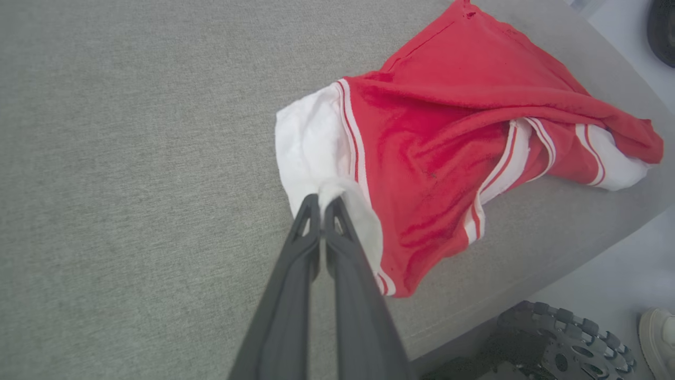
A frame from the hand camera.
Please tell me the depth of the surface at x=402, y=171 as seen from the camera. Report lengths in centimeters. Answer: Looks like 20.9 cm.
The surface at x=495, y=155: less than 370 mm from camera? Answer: yes
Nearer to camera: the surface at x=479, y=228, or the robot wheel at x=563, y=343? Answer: The surface at x=479, y=228 is nearer.
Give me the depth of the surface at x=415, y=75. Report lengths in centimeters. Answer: The camera is 26.2 cm from the surface at x=415, y=75.
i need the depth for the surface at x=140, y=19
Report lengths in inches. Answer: Maybe 9.2 in.
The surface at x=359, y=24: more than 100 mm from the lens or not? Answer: yes
